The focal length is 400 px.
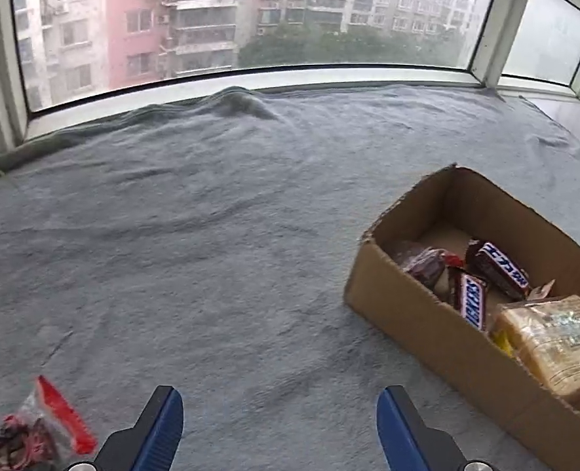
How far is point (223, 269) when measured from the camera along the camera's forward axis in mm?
297

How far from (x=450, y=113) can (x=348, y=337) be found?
1.664 ft

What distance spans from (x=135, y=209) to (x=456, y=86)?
0.684 m

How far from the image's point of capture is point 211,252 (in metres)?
0.308

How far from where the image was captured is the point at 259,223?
0.341m

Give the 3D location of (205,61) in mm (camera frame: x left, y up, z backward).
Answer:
(112, 239, -507)

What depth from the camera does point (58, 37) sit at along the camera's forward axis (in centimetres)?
37.3

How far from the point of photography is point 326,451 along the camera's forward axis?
0.205m

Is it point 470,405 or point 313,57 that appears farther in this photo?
point 313,57

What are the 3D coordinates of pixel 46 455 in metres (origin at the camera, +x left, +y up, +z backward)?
(0.127, -0.110, -0.158)

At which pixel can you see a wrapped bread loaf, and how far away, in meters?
(567,352), 0.222 meters

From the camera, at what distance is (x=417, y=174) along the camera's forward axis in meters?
0.444

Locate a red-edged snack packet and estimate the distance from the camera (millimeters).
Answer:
[19,441], 154 millimeters

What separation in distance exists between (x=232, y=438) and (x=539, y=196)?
0.488 metres

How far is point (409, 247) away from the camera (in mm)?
291

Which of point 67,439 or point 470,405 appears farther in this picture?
point 470,405

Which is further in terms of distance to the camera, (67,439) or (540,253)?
(540,253)

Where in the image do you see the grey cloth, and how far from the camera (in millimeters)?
[190, 261], 299 millimeters

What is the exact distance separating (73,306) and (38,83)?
1.019 feet

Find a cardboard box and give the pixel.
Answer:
(426, 313)

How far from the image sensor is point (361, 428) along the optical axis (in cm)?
21.9
